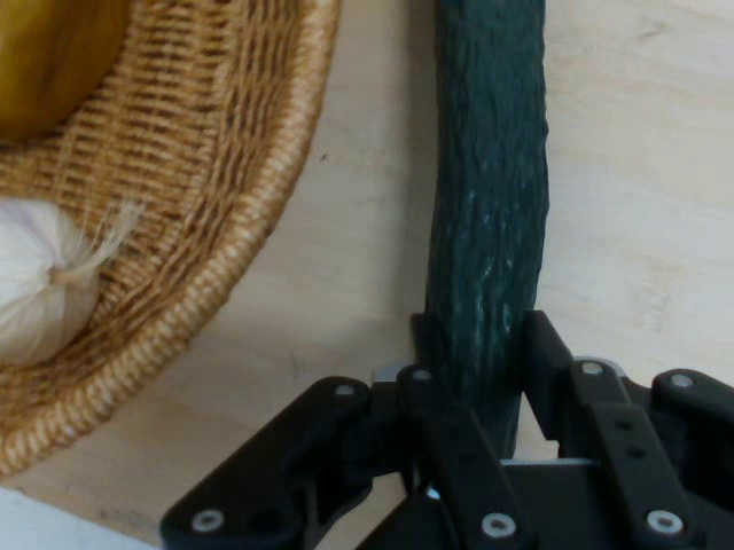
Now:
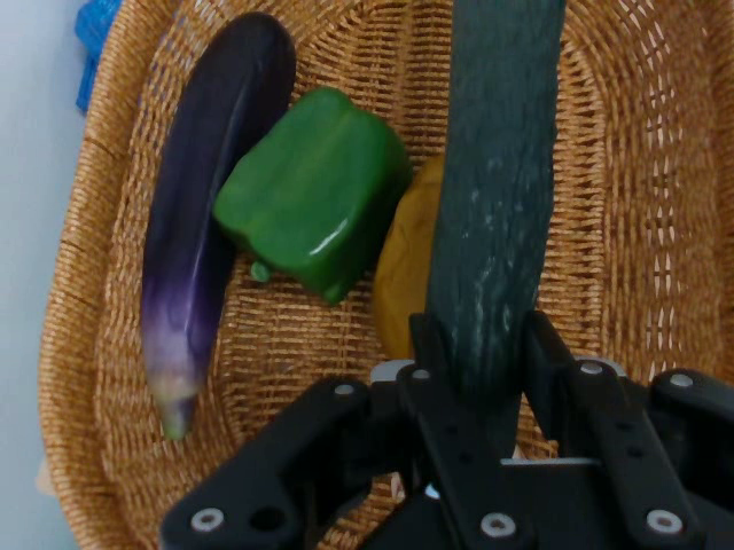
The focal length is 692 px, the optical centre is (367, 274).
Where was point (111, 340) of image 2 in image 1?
out of view
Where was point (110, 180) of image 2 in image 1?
out of view
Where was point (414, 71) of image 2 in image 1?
out of view
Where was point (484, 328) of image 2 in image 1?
moved
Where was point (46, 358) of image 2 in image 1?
out of view
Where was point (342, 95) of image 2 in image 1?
out of view
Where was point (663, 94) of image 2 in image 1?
out of view
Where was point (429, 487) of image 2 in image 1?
on the gripper
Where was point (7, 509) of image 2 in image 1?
out of view
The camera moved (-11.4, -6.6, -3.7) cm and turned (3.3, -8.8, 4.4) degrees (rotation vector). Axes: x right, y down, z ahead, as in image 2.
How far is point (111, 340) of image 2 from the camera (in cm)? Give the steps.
Same point in image 1: out of view, so can't triangulate
Depth by eye ~ 29.2 cm
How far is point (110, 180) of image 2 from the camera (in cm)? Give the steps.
Same point in image 1: out of view, so can't triangulate
Depth by eye ~ 30.0 cm
